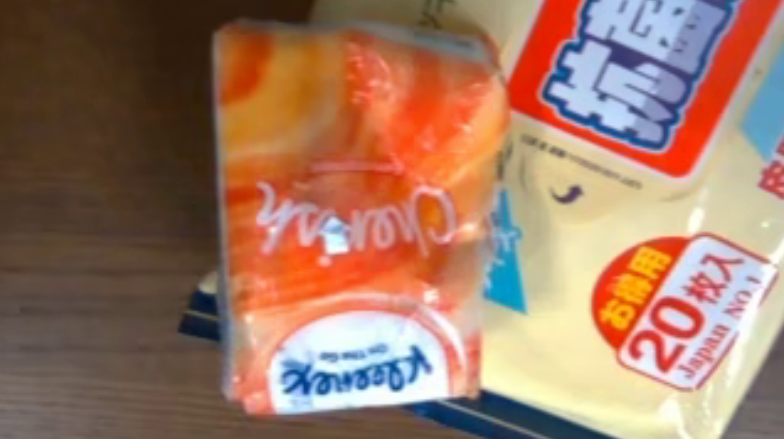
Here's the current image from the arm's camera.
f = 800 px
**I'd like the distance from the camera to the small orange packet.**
14.3 cm

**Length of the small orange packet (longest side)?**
7.2 cm

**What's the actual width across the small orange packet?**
5.1 cm

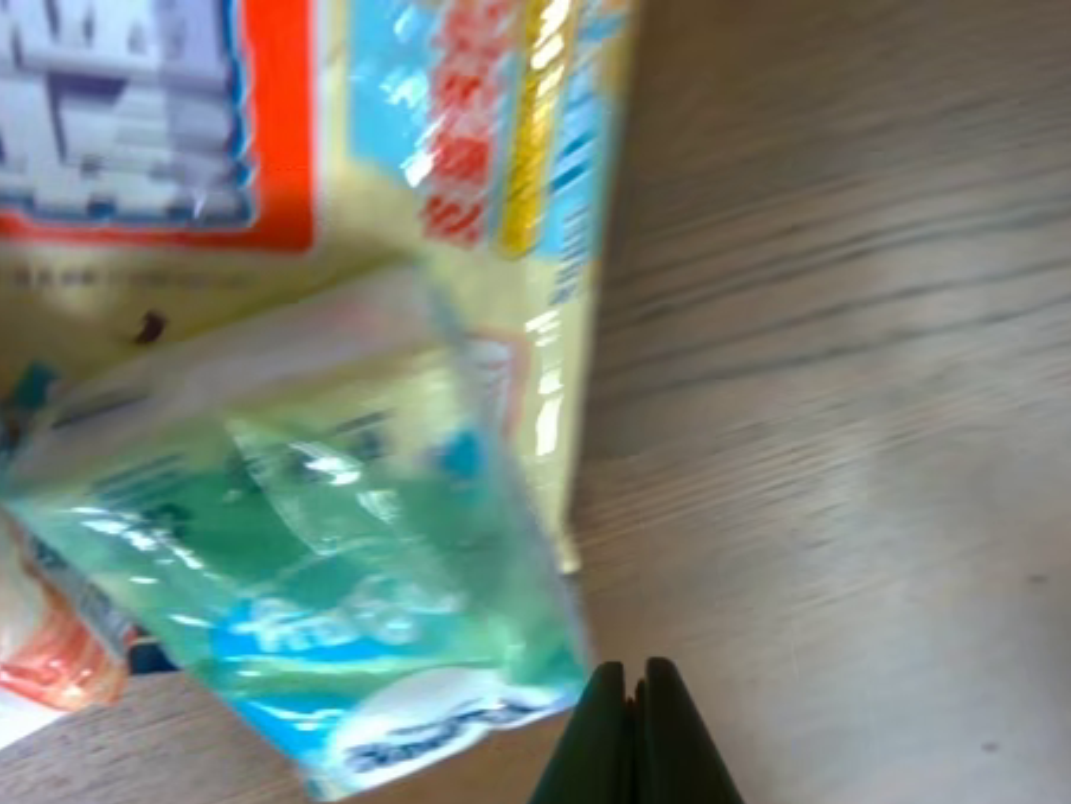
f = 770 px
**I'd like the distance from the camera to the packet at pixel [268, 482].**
8.8 cm

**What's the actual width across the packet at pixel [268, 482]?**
4.9 cm

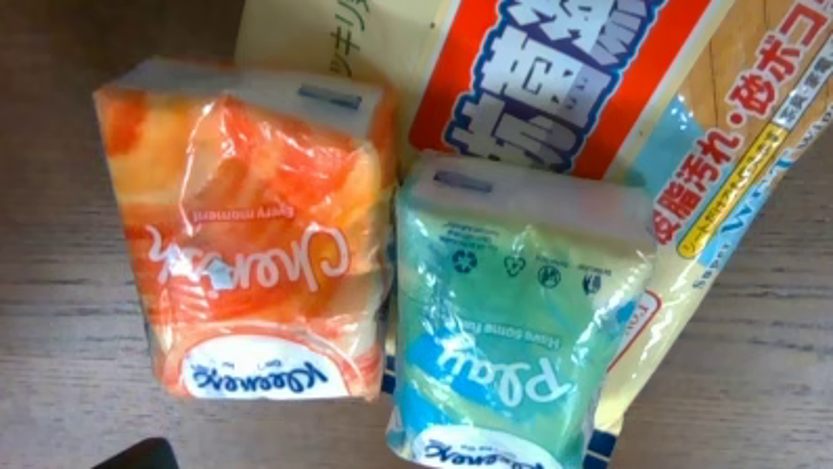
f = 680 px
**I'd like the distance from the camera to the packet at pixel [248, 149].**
12.9 cm

